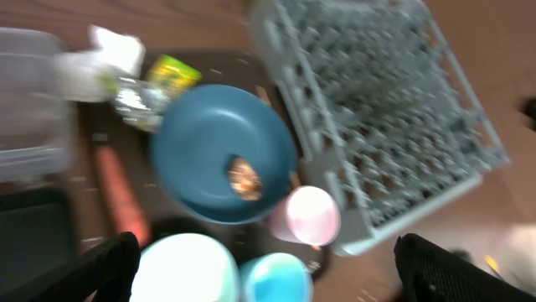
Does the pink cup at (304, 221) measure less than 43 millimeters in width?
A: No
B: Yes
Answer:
A
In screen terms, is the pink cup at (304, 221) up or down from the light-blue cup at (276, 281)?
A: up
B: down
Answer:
A
